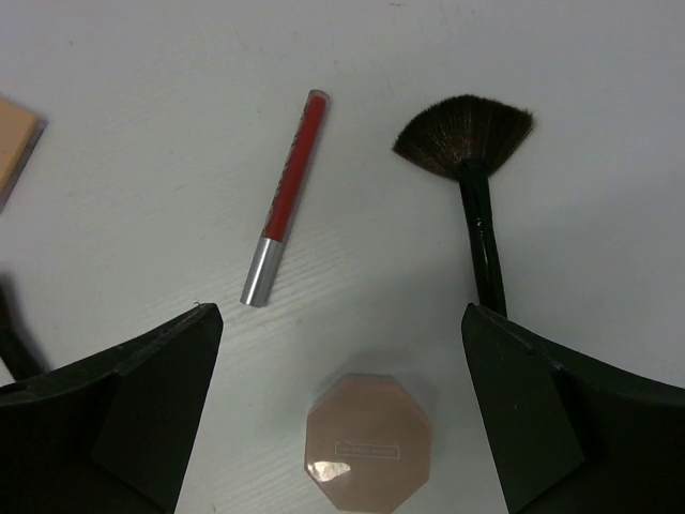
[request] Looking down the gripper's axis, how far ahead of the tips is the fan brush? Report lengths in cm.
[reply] 12 cm
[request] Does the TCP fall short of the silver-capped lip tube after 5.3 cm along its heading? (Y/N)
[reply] Y
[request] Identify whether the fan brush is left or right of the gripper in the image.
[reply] right
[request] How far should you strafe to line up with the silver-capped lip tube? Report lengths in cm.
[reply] 3 cm left
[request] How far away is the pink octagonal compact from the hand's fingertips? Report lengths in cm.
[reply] 9 cm
